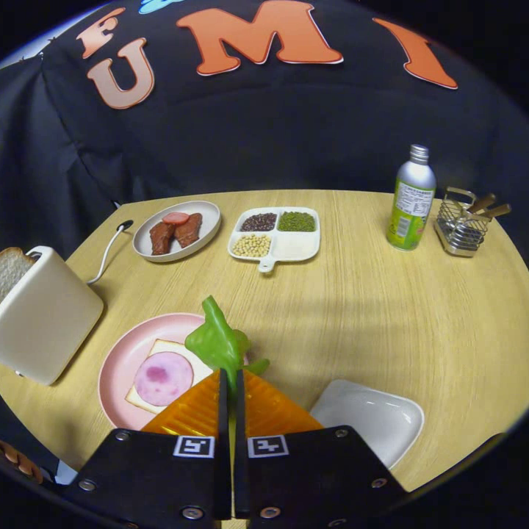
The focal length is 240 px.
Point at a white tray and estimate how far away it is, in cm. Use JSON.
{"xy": [293, 247], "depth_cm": 38.3}
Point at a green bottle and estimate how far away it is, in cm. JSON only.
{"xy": [414, 195], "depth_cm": 23.9}
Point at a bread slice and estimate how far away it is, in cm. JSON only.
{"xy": [162, 346], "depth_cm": 28.5}
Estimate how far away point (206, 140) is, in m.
0.609
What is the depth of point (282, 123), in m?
0.476
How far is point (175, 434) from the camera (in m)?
0.071
